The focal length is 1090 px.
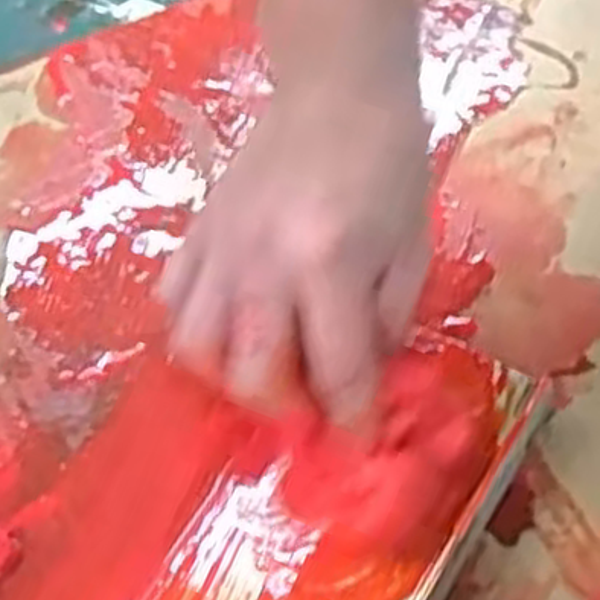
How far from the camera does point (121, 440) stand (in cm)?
43.2

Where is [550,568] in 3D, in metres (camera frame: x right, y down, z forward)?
(0.092, 0.100, 0.413)

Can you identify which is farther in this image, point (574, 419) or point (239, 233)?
point (574, 419)

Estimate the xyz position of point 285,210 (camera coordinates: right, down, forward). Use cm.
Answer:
(-0.5, -3.2, 38.9)

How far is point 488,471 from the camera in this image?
0.413 meters

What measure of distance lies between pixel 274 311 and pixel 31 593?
0.457 ft

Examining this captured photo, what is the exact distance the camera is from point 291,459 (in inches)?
16.54

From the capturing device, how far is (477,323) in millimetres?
469

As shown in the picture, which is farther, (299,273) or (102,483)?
(102,483)

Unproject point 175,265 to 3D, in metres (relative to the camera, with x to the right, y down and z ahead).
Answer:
(-0.049, -0.013, 0.426)

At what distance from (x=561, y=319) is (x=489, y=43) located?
16.8 cm

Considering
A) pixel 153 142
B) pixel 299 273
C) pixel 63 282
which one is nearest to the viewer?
pixel 299 273

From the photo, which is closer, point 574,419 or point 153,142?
point 574,419

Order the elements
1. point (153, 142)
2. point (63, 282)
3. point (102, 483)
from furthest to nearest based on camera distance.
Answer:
1. point (153, 142)
2. point (63, 282)
3. point (102, 483)

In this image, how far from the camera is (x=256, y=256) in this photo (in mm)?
391

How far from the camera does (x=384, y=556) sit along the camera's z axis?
0.395m

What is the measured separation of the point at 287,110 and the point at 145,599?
0.188 meters

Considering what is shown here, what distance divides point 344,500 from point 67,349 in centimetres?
13.6

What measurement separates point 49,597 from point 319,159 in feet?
0.619

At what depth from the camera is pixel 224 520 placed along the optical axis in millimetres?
412

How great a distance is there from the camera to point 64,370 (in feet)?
1.472

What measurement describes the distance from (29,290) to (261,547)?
0.157 m

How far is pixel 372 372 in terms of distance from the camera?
394 mm
